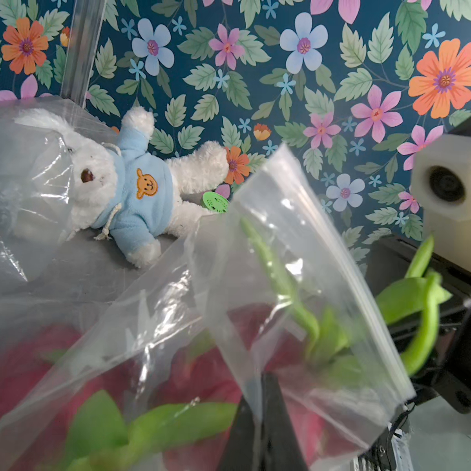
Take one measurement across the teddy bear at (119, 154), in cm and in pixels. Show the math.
Physical size ≈ 17.9 cm
Endpoints: (88, 227), (140, 107)
Size in the image = √((140 − 88)² + (227 − 107)²) = 131 px
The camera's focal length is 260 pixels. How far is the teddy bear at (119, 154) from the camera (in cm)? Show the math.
Depth = focal length × physical size ÷ size in the image = 260 × 17.9 ÷ 131 = 35.5 cm
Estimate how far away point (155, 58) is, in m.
0.540
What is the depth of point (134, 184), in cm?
35.9
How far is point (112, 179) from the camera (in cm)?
32.8
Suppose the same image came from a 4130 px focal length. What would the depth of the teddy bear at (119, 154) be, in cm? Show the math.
Depth = focal length × physical size ÷ size in the image = 4130 × 17.9 ÷ 131 = 564.3 cm
